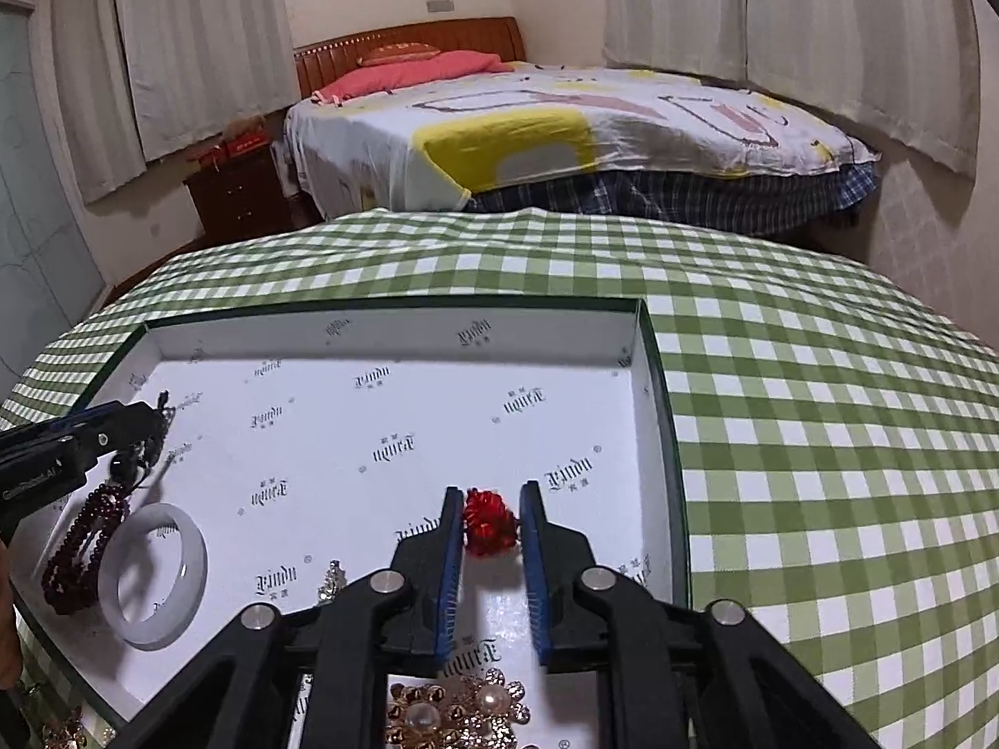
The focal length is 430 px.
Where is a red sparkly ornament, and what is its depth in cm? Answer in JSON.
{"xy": [491, 521], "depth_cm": 11.6}
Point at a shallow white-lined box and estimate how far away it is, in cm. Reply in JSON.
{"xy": [649, 364], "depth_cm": 15.6}
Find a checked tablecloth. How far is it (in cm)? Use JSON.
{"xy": [849, 440], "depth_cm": 14.9}
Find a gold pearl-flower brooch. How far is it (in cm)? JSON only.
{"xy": [469, 738], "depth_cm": 8.4}
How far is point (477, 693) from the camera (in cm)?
9.7
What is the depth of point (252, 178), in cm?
162.4
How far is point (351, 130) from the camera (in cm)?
57.2
